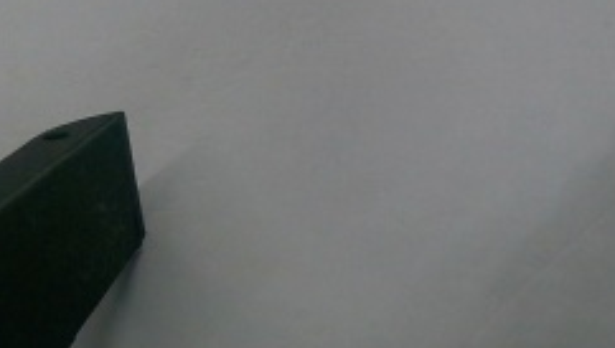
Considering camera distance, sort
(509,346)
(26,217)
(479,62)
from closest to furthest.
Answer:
(26,217) → (509,346) → (479,62)

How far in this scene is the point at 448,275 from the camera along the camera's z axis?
9.3cm

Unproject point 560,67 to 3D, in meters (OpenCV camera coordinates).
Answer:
(0.052, -0.022, 0.106)

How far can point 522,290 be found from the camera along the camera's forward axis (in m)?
0.09

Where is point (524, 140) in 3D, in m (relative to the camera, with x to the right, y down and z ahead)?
(0.041, -0.006, 0.101)

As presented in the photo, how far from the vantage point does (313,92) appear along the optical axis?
10.9 centimetres

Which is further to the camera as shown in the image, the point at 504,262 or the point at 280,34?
the point at 280,34

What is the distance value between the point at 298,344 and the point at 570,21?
85 millimetres

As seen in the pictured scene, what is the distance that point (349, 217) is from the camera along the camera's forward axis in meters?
0.10

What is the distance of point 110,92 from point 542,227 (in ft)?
0.28

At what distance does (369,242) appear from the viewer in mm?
97

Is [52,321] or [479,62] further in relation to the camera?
[479,62]

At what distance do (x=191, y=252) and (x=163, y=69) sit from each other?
0.126ft

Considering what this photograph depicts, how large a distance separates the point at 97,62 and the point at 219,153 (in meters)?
0.03

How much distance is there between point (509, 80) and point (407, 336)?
0.177 ft

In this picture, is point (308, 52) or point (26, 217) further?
point (308, 52)

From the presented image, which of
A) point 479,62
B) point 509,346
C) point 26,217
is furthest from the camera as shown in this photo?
point 479,62

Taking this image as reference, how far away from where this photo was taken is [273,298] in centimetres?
9.5

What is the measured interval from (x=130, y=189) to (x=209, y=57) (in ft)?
0.12

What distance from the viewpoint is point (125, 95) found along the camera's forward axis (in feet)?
0.37

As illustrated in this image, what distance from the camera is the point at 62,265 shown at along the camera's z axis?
0.07 metres

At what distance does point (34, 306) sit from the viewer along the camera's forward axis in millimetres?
68

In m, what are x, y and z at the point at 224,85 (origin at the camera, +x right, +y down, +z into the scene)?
(-0.016, -0.018, 0.111)
